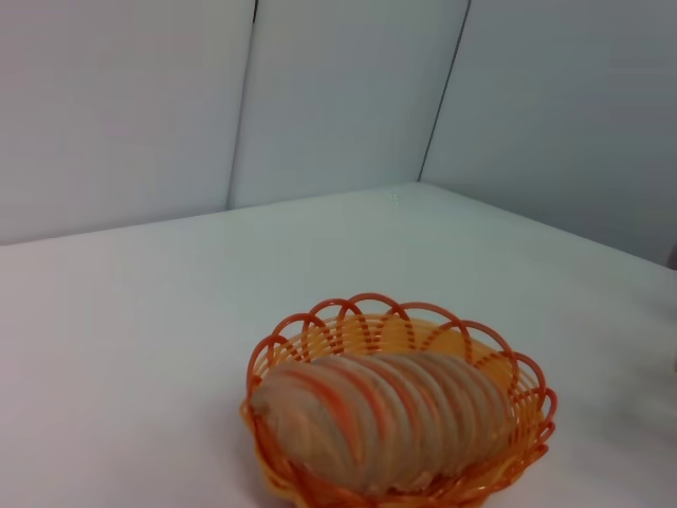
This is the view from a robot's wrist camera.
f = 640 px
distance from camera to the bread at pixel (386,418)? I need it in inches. approx. 10 inches
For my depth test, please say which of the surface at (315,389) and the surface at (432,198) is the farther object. the surface at (432,198)
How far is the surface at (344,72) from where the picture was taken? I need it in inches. approx. 27 inches
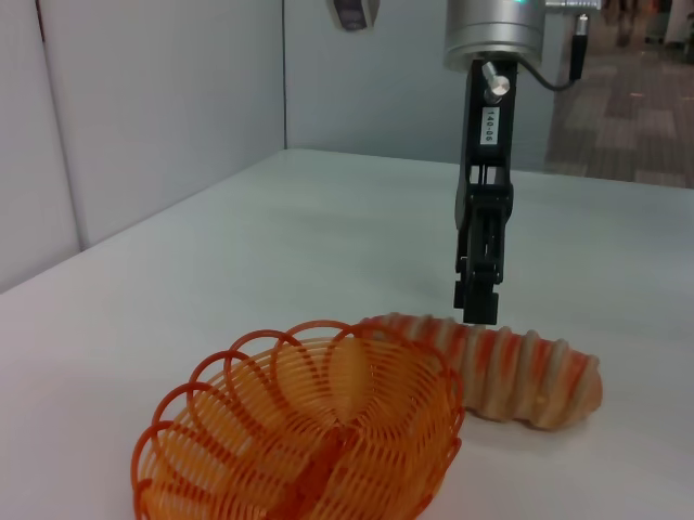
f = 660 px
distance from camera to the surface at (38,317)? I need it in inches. approx. 19 inches
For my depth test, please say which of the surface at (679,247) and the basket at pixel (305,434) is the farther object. the surface at (679,247)
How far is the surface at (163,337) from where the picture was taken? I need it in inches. approx. 18 inches
